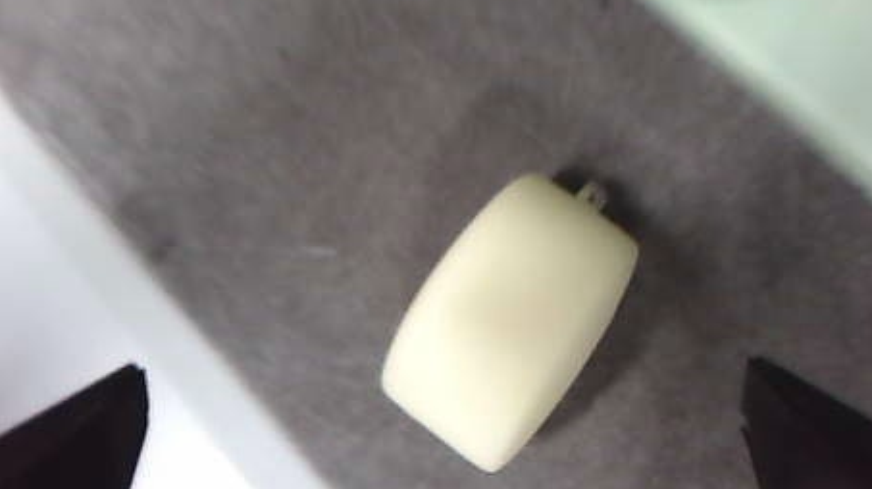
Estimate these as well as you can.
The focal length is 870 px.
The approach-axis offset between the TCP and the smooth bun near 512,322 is 4.9 centimetres.
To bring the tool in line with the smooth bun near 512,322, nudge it right.
